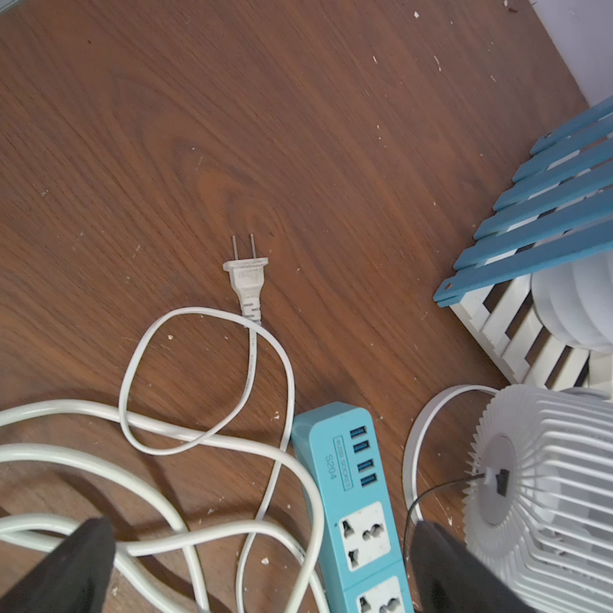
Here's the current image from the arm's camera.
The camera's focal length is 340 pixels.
<question>Would the white two-pin plug at (x=245, y=279) remain out ahead of the end effector after it moves 300 millimeters forward?
[A] No
[B] Yes</question>
<answer>[A]</answer>
<question>Give the vertical distance between the gripper's pointing direction and the white two-pin plug at (x=245, y=279) in the hand-mounted camera view. [mm]</question>
<answer>up: 3 millimeters</answer>
